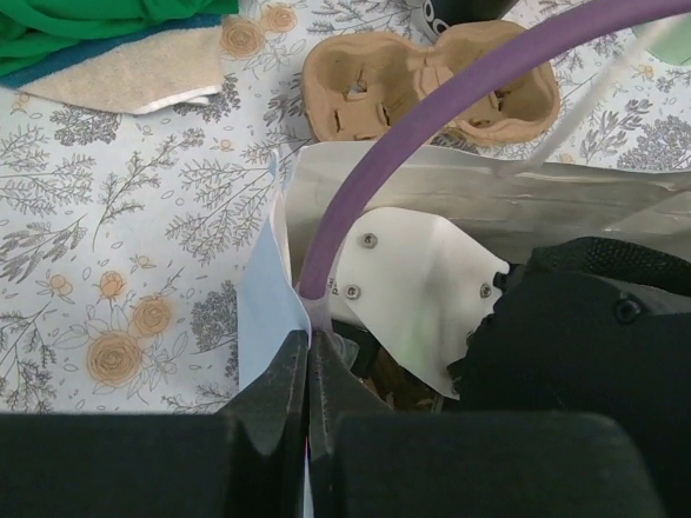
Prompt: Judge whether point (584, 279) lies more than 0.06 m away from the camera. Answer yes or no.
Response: yes

